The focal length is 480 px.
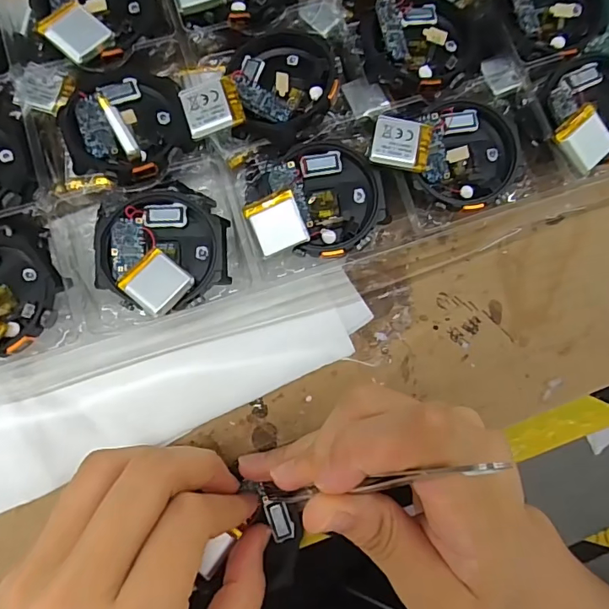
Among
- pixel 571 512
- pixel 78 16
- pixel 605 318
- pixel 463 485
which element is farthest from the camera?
pixel 571 512

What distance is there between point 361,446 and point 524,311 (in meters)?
0.137

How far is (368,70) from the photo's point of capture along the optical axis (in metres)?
0.213

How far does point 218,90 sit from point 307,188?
0.054 metres

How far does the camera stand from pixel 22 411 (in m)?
0.206

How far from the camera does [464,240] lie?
238 millimetres

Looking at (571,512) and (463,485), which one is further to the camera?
(571,512)

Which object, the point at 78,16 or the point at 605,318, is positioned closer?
the point at 78,16

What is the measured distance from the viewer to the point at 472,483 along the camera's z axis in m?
0.134

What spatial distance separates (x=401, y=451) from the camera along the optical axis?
0.435 ft

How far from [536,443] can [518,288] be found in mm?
74

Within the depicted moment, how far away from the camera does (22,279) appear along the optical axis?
19.6 cm

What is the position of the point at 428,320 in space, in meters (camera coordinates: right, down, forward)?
(0.060, 0.008, 0.230)

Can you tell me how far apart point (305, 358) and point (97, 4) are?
180 millimetres

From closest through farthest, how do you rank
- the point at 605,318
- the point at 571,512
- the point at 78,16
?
1. the point at 78,16
2. the point at 605,318
3. the point at 571,512

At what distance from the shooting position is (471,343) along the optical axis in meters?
0.230

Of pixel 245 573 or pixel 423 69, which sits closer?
pixel 245 573

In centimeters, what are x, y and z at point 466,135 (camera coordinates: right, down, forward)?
(7.4, -7.7, 21.6)

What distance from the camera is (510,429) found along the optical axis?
22.3cm

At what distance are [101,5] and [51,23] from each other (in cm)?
2.3

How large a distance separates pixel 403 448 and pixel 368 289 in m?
0.110

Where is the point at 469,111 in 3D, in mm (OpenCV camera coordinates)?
(73, -86, 212)

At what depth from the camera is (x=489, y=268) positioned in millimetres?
236
